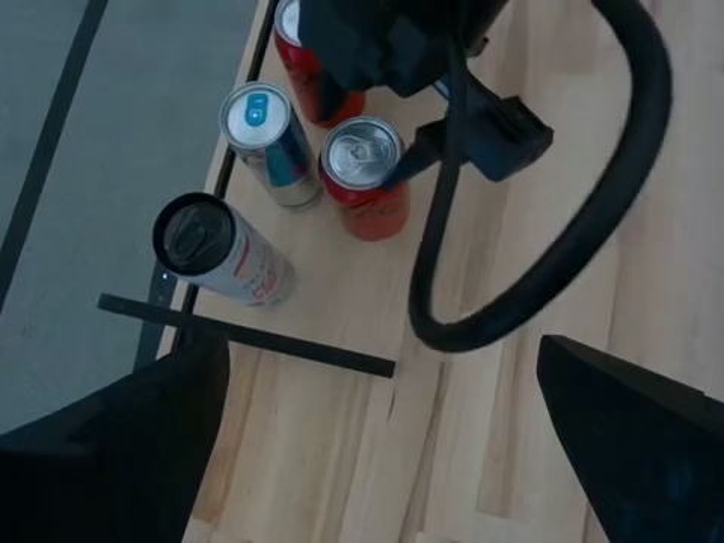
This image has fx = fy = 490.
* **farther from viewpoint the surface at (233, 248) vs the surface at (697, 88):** the surface at (697, 88)
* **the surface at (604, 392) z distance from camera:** 8.6 centimeters
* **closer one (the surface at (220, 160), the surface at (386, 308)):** the surface at (386, 308)
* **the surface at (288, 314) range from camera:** 44.3 centimeters
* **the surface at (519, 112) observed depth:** 25.7 centimeters
